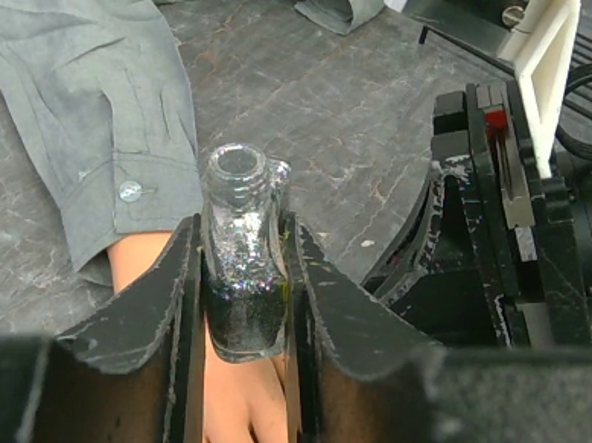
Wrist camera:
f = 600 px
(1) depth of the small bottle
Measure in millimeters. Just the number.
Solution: 113
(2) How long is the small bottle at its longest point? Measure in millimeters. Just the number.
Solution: 45
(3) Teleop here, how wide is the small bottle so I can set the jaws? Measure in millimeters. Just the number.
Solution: 15
